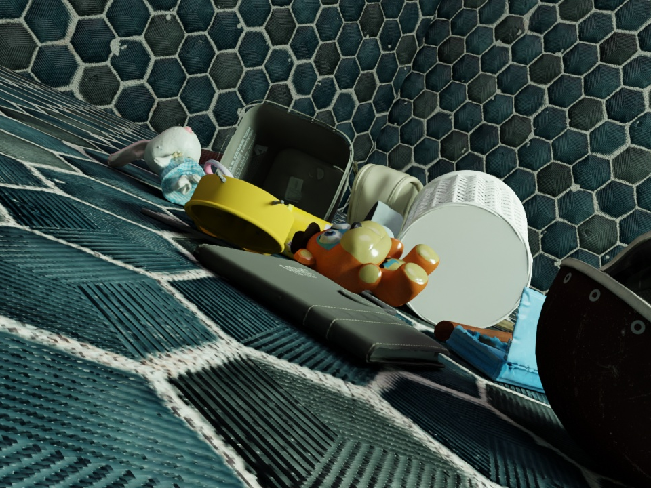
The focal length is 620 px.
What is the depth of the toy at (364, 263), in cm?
73.6
